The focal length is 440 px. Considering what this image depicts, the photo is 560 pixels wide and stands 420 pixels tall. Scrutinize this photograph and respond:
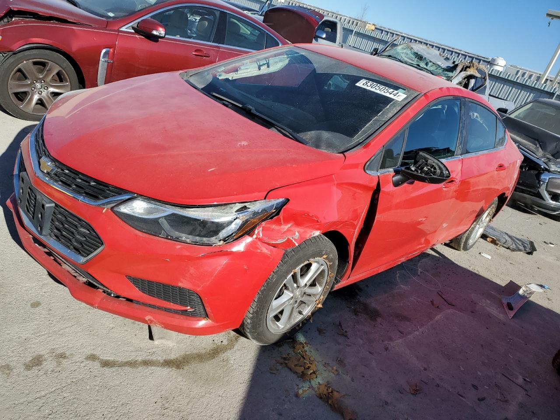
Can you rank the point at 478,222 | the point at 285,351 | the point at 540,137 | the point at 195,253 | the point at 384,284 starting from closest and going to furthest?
the point at 195,253, the point at 285,351, the point at 384,284, the point at 478,222, the point at 540,137

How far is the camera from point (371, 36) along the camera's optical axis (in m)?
24.4

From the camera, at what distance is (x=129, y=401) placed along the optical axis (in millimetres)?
2182

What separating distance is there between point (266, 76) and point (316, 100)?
56 cm

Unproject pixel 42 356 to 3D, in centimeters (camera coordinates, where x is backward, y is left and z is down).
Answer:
(-229, 122, 75)

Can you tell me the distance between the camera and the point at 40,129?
8.95 ft

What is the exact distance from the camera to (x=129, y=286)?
2203mm

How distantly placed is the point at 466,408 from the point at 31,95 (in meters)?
5.00

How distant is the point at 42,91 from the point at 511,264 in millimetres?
5653

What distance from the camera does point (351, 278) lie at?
3162 millimetres

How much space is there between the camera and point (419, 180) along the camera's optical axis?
2.88m

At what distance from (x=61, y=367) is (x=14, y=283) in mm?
745

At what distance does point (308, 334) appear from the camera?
2998 millimetres

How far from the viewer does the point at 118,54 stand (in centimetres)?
501

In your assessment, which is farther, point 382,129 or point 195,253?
point 382,129

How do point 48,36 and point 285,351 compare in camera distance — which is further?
point 48,36

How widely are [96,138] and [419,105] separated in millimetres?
2108

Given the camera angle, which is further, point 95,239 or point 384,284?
point 384,284

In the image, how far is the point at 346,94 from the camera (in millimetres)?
3197

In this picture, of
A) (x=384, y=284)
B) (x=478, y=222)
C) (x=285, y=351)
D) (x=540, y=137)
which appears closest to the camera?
(x=285, y=351)

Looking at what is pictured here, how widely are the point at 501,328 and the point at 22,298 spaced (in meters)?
3.68

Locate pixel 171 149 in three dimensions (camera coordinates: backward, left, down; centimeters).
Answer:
(-241, 59, -33)

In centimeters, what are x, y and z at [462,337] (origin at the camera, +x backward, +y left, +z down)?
(-356, -146, 102)
